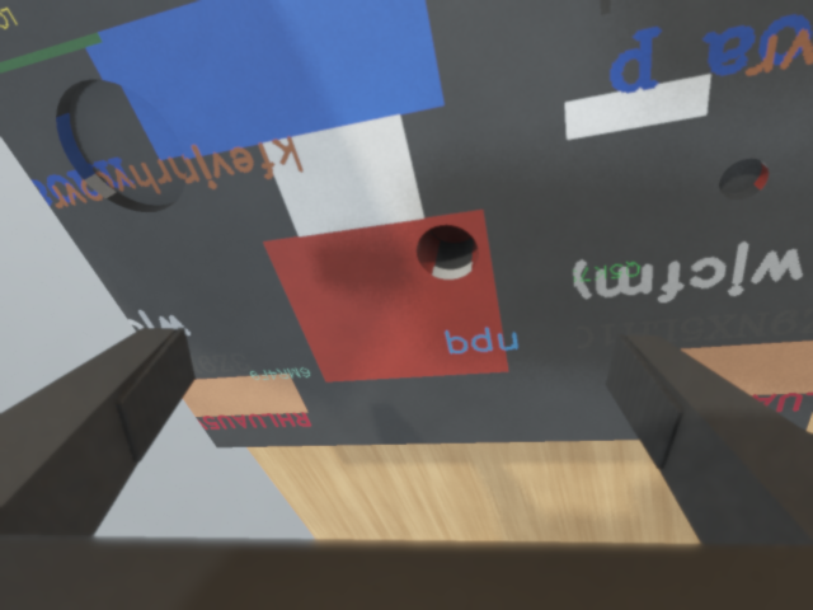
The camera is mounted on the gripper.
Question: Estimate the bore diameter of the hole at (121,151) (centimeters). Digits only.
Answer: 4

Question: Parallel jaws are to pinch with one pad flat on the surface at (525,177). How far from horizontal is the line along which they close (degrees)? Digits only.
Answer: 90

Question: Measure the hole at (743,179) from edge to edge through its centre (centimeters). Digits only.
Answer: 1

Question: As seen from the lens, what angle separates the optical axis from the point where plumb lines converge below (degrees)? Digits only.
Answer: 38

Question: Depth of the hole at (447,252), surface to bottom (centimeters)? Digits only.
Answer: 2

